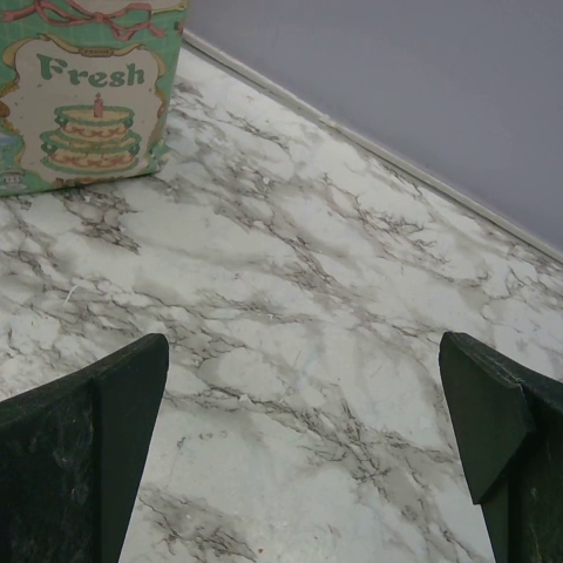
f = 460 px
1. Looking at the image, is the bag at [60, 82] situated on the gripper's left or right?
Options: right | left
left
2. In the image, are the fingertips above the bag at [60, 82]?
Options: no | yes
no
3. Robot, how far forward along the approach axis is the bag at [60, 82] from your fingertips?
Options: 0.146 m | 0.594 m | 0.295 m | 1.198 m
0.295 m
